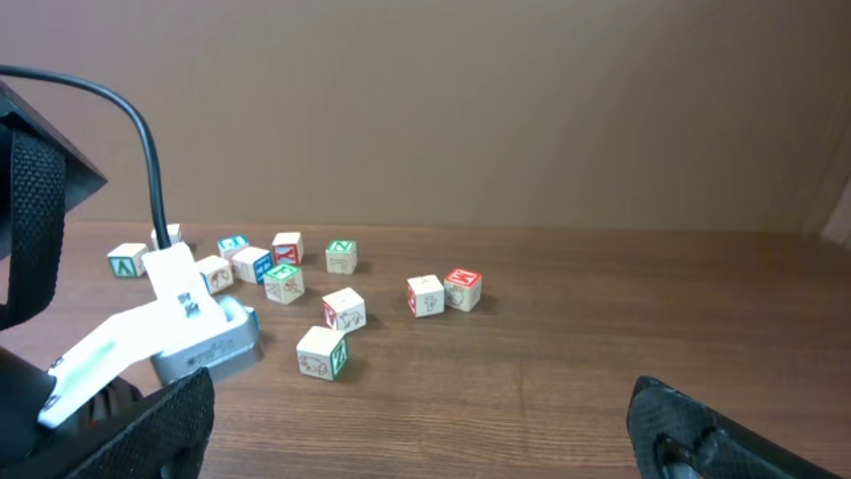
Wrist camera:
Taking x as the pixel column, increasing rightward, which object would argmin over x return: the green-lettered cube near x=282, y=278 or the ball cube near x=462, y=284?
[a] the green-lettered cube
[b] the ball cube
[a] the green-lettered cube

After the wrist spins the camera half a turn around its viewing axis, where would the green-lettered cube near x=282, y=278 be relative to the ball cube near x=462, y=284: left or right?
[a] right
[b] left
[a] right

